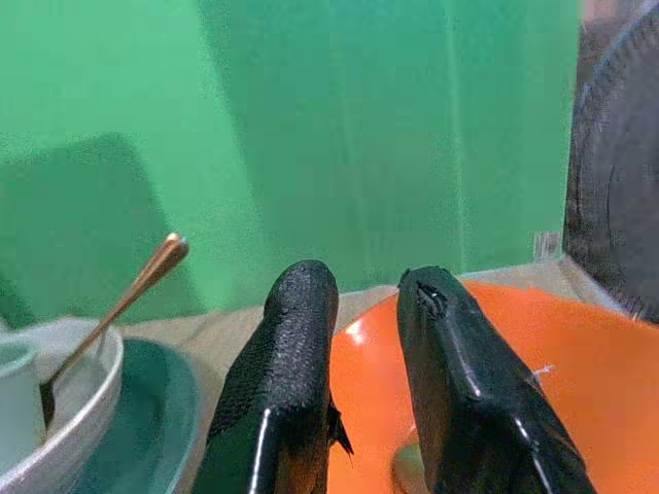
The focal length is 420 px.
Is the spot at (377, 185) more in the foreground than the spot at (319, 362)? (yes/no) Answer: no
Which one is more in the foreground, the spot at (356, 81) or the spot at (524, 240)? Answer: spot at (356, 81)
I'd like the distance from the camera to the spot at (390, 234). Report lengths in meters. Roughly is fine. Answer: 0.36
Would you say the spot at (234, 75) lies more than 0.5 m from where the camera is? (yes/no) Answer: no
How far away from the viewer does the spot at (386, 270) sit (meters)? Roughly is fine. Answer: 0.38
